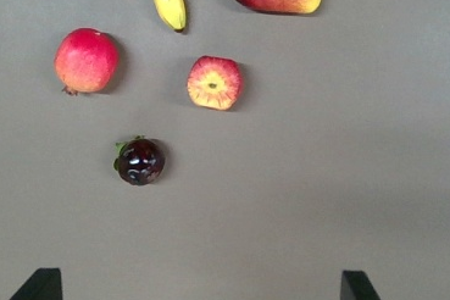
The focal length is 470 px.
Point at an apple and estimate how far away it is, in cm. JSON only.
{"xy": [215, 83], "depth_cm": 56.2}
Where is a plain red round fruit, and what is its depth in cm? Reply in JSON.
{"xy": [87, 55], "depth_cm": 56.2}
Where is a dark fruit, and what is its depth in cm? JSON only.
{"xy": [138, 165], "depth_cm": 59.3}
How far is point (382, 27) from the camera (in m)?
0.606
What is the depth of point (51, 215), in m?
0.658
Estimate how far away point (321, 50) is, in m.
0.614
